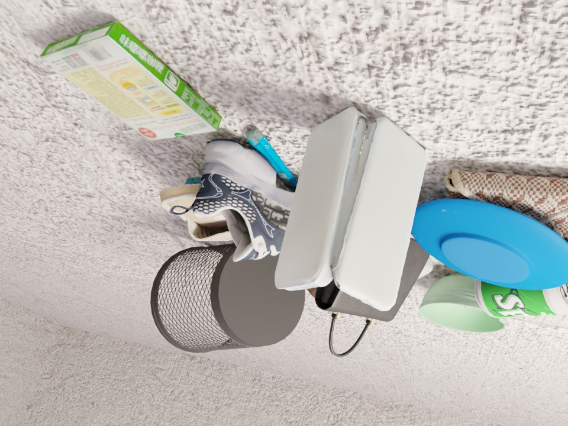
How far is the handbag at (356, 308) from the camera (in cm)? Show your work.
Edges: (319, 308), (428, 253)
Real size ≈ 17.6 cm
Apparent size = sqrt((428 - 319)^2 + (308 - 253)^2) = 122 px
Focal length ≈ 540 px
Distance = focal length * real size / apparent size = 540 * 17.6 / 122 = 77.9 cm
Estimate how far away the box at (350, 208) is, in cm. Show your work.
Edges: (385, 117), (344, 292)
Real size ≈ 20.1 cm
Apparent size = sqrt((385 - 344)^2 + (292 - 117)^2) = 180 px
Distance = focal length * real size / apparent size = 540 * 20.1 / 180 = 60.3 cm
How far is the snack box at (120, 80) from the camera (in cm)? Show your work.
Edges: (74, 35), (206, 133)
Real size ≈ 19.6 cm
Apparent size = sqrt((206 - 74)^2 + (133 - 35)^2) = 164 px
Distance = focal length * real size / apparent size = 540 * 19.6 / 164 = 64.5 cm
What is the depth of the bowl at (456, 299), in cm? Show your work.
Edges: (423, 297), (504, 324)
Real size ≈ 15.1 cm
Apparent size = sqrt((504 - 423)^2 + (324 - 297)^2) = 85 px
Distance = focal length * real size / apparent size = 540 * 15.1 / 85 = 95.9 cm
